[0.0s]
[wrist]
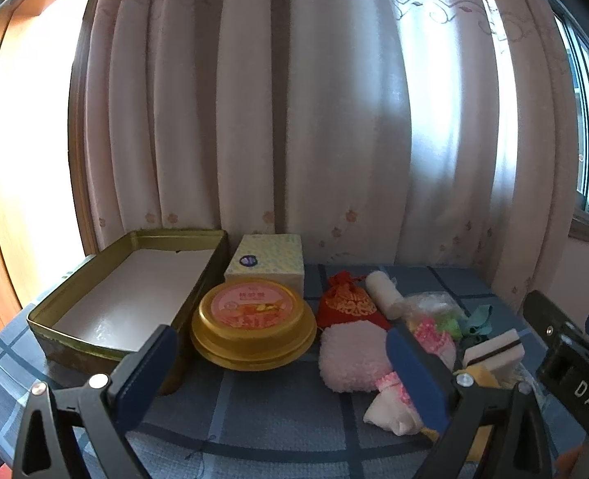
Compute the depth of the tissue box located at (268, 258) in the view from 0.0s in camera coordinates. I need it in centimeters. Relative to the camera, the tissue box located at (268, 258) in the view from 0.0s sits at a depth of 31.0 centimeters.
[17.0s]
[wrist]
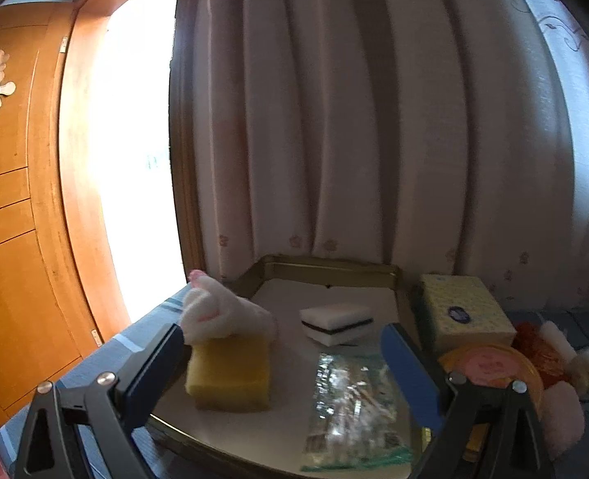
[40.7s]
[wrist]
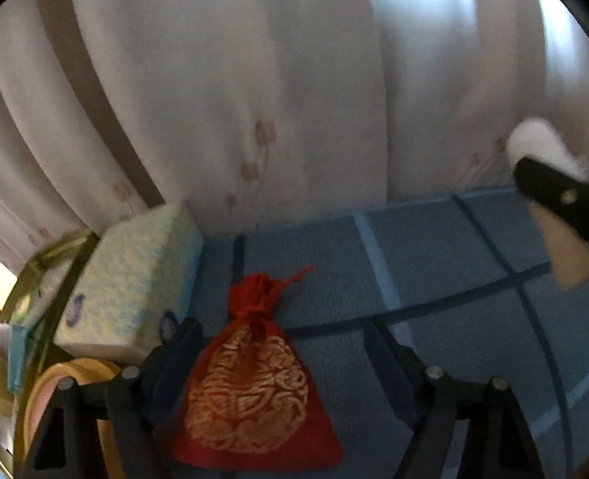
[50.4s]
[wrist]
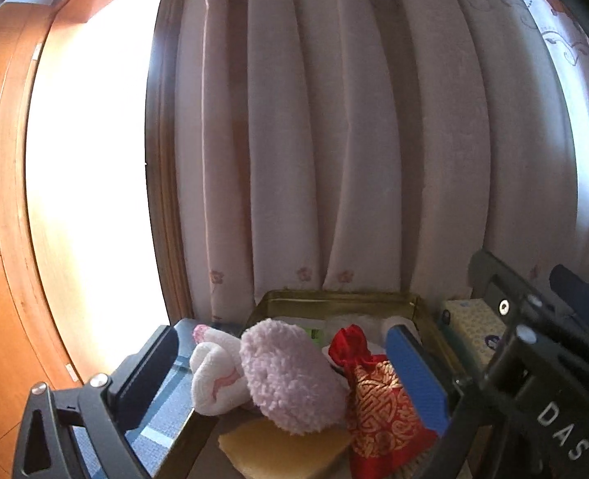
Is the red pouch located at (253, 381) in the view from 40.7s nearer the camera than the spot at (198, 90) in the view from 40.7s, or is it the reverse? Depth-wise, of the red pouch located at (253, 381) in the view from 40.7s and the spot at (198, 90) in the view from 40.7s, the nearer is the red pouch located at (253, 381) in the view from 40.7s.
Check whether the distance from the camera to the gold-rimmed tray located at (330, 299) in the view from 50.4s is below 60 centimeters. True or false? True
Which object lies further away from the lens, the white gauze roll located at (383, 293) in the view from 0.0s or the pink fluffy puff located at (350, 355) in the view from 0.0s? Of the white gauze roll located at (383, 293) in the view from 0.0s and the pink fluffy puff located at (350, 355) in the view from 0.0s, the one sitting further away is the white gauze roll.
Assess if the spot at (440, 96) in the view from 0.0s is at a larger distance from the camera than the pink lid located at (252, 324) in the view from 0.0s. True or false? True
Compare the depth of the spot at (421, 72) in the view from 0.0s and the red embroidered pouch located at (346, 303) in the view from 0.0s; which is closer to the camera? Of the red embroidered pouch located at (346, 303) in the view from 0.0s and the spot at (421, 72) in the view from 0.0s, the one nearer the lens is the red embroidered pouch located at (346, 303) in the view from 0.0s.
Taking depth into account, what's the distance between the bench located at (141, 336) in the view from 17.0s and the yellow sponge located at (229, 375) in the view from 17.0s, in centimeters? Straight-line distance, the bench located at (141, 336) in the view from 17.0s to the yellow sponge located at (229, 375) in the view from 17.0s: 16.9 centimeters.
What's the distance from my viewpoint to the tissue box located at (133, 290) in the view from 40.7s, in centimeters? Along the camera's viewing axis, the tissue box located at (133, 290) in the view from 40.7s is 12.3 centimeters out.
